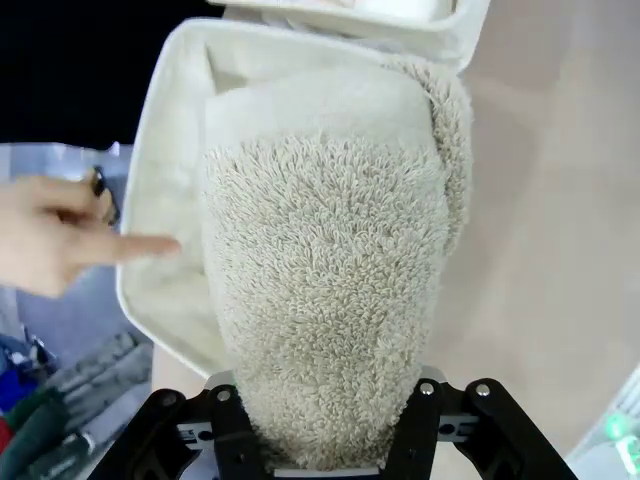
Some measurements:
Q1. How far is the beige towel @ (x=326, y=270) from where the picture was taken, in meters?
A1. 0.083 meters

Q2. Depth check: which is nearer the camera, the white towel @ (x=300, y=105) or pixel (x=91, y=275)?
A2. The white towel @ (x=300, y=105)

Q3. What's the difference between how far pixel (x=564, y=397) is and how far pixel (x=275, y=259) is from the camera, in meters?
A3. 0.228 meters

Q4. Estimate how far from the lens pixel (x=589, y=184) is. (Unit: meters)
A4. 0.267 meters

Q5. Report the point-to-point distance between the beige towel @ (x=326, y=270) and the white towel @ (x=300, y=105). (Unit: meters)
A5. 0.039 meters

Q6. how far away is pixel (x=550, y=326) from the camera in this shot
(Unit: meters)
A6. 0.307 meters

Q7. Depth of pixel (x=29, y=386) from the viewer, in meters?
A7. 1.797 meters

